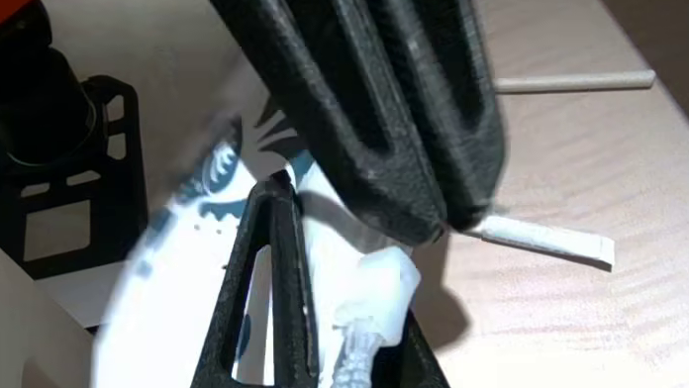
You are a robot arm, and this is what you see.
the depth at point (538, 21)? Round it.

~44 centimetres.

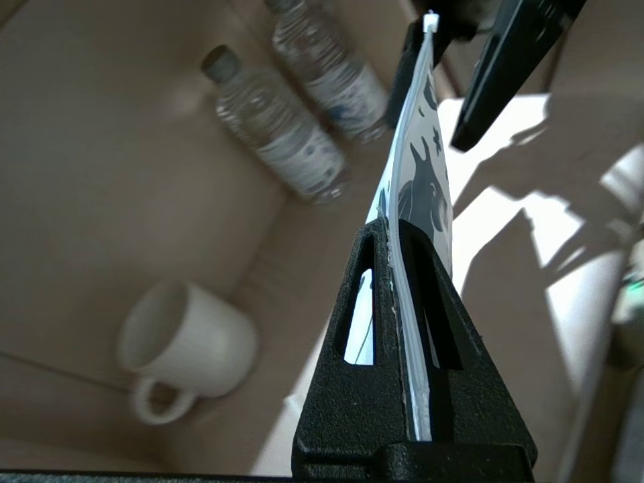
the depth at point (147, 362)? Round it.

~40 centimetres.

